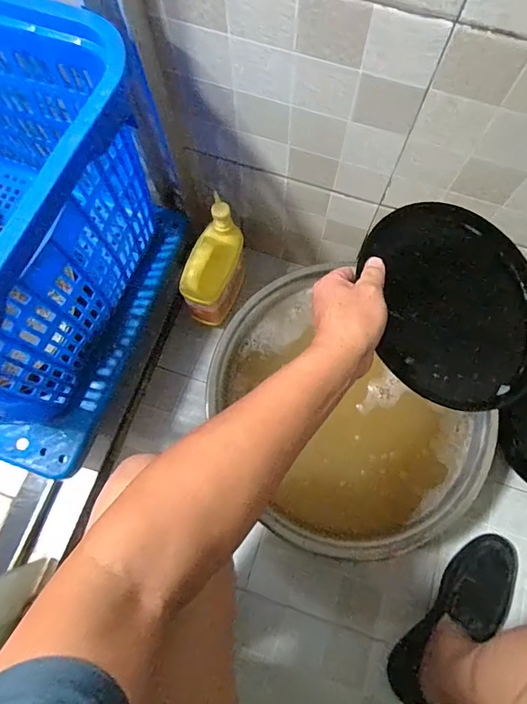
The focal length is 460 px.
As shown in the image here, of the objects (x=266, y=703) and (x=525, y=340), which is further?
(x=266, y=703)

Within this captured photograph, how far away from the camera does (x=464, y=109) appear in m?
0.458

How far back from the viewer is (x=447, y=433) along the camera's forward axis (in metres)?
0.742

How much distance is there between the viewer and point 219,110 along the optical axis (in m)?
0.601

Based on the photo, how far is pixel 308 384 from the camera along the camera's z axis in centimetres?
38.6

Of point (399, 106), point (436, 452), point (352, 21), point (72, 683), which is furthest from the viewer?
point (436, 452)

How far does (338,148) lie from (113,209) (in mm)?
304

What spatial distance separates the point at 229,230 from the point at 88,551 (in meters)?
0.554

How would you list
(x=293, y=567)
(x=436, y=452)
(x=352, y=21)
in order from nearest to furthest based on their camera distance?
(x=352, y=21)
(x=436, y=452)
(x=293, y=567)

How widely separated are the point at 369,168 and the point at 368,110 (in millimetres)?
97

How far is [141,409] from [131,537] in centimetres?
58.8

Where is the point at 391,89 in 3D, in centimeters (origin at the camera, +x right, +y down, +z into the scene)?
(14.1, -29.0, 46.7)

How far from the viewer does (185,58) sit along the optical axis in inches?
21.00

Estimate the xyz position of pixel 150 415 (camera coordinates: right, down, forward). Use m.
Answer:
(-0.210, 0.114, 0.884)

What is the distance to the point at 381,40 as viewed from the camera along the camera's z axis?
1.369 feet

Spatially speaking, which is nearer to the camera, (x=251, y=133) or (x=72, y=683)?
(x=72, y=683)

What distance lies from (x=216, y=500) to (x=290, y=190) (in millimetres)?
525

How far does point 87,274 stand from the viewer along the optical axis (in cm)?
56.8

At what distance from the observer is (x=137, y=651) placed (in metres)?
0.304

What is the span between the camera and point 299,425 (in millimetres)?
380

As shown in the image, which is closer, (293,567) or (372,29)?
(372,29)

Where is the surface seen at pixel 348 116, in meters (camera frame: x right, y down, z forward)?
(0.104, -0.287, 0.521)

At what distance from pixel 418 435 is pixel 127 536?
55.4 cm
